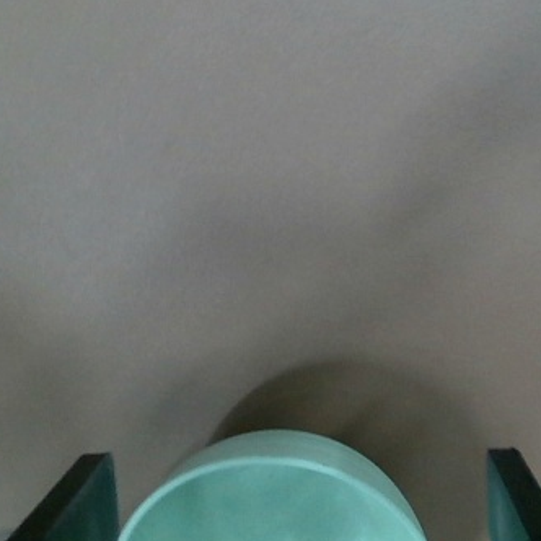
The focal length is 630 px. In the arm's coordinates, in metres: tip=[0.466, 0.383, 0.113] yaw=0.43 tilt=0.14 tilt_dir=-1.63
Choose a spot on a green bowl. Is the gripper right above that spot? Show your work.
Green bowl: pixel (279, 522)
Where the gripper would land: (337, 297)
Gap right in the picture ≈ -0.028 m
Gap up in the picture ≈ -0.106 m
Picture right, in the arm's axes = (cos(yaw), sin(yaw)) = (cos(0.43), sin(0.43)) = (0.909, 0.417)
Picture up, in the arm's axes = (-sin(yaw), cos(yaw)) = (-0.417, 0.909)
Move = gap right * picture right + gap up * picture up = -0.028 * (0.909, 0.417) + (-0.106) * (-0.417, 0.909) = (0.019, -0.108) m
Target = tip + move = (0.466, 0.383) + (0.019, -0.108) = (0.485, 0.275) m
Distance to move = sqrt(0.019^2 + (-0.108)^2) = 0.110 m
Lined up (within 0.02 m)? 0.110 >= 0.02, so no
